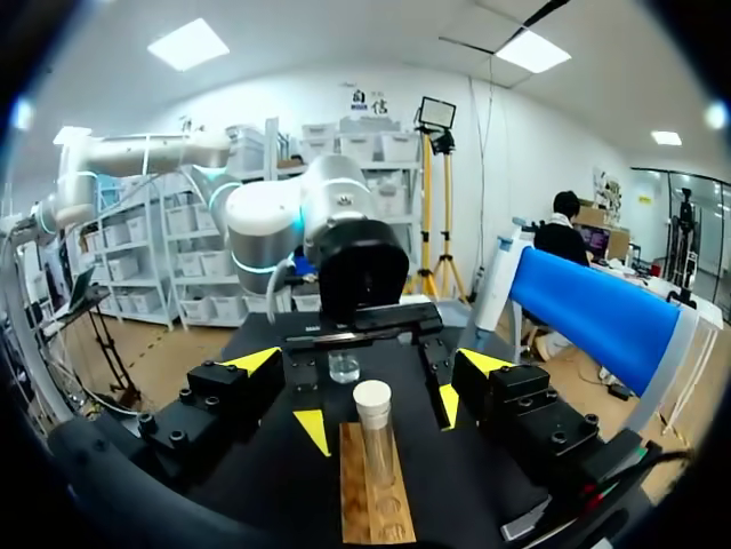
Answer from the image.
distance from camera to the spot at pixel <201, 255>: 172 centimetres
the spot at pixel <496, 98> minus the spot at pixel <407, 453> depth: 180 centimetres
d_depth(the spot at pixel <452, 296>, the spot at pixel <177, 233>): 80 centimetres
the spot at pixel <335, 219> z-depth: 24 centimetres
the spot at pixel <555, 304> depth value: 19 centimetres
